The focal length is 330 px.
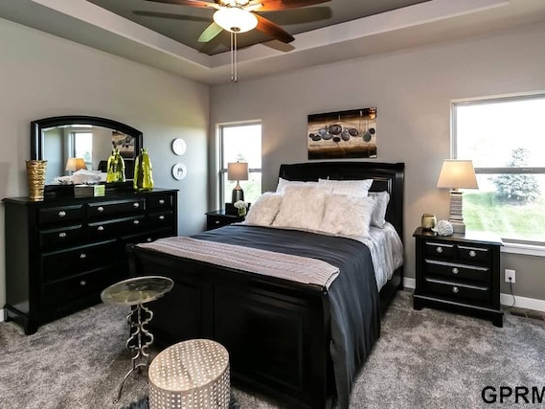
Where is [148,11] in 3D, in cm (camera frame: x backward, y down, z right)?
(-319, -186, -119)

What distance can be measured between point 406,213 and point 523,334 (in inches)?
59.2

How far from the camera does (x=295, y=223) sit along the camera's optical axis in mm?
3080

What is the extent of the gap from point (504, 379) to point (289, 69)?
381cm

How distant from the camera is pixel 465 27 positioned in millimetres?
2999

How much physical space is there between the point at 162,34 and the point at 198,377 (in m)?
3.57

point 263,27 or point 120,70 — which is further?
point 120,70

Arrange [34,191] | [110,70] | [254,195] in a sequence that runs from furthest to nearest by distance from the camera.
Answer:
[254,195] > [110,70] > [34,191]

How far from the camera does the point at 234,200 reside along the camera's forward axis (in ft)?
14.8

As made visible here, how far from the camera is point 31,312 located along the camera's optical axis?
8.96ft

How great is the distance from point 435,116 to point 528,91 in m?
0.79

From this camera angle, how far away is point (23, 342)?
8.49ft

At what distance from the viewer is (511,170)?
124 inches

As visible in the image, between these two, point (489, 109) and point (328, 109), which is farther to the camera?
point (328, 109)

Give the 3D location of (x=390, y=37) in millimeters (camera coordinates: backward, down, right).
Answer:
(-3257, -1663, 1177)

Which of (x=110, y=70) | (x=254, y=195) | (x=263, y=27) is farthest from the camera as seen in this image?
(x=254, y=195)

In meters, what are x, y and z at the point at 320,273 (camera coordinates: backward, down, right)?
(-1.76, 0.37, 0.26)

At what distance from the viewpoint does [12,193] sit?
3.04 metres

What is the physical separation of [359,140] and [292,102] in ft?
3.50

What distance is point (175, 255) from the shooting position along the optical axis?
7.20 ft

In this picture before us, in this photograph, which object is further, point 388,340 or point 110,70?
point 110,70

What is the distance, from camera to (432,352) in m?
2.33

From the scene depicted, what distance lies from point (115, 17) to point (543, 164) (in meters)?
4.31
